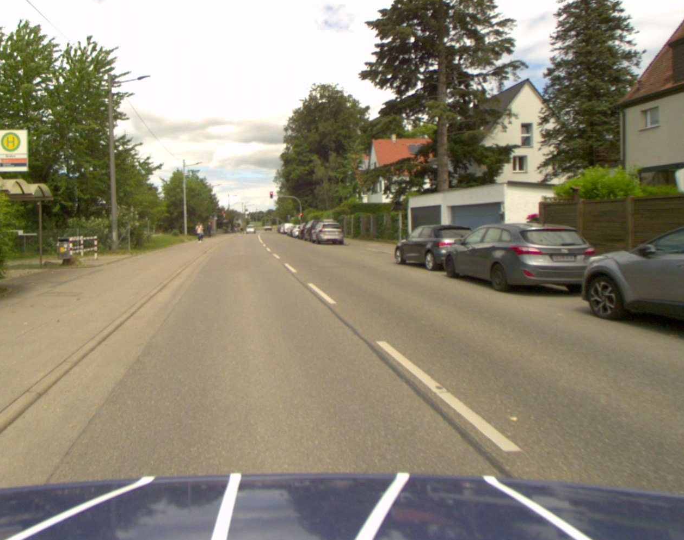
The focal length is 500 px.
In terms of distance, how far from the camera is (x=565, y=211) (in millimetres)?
17047

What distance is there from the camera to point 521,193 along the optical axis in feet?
73.4

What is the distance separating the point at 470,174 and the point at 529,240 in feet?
89.5

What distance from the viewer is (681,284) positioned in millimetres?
7396

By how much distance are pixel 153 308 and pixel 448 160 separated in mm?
30042

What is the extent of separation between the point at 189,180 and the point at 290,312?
1994 inches

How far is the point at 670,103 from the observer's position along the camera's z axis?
24.0 metres

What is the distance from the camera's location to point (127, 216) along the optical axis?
24.8 meters

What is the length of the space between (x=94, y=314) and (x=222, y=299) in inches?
111

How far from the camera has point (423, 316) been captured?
930 cm

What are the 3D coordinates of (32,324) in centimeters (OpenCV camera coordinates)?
(-505, 92, 727)

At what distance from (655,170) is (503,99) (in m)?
21.4

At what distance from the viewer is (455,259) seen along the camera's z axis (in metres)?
13.9

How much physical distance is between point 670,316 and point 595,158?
26.2 meters

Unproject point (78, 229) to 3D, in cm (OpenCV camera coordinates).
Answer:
(-1294, -190, 2195)

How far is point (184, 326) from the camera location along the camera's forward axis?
782cm

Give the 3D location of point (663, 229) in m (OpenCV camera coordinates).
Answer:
(7.30, -1.06, 13.68)

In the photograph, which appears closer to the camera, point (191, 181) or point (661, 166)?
point (661, 166)

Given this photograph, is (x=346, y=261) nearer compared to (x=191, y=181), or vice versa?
(x=346, y=261)

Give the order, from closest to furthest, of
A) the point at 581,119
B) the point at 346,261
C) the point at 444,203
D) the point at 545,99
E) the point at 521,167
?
1. the point at 346,261
2. the point at 444,203
3. the point at 581,119
4. the point at 545,99
5. the point at 521,167

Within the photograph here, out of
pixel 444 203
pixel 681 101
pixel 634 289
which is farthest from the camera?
pixel 444 203

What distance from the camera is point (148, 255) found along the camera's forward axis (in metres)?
22.7

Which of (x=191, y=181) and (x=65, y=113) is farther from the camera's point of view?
(x=191, y=181)
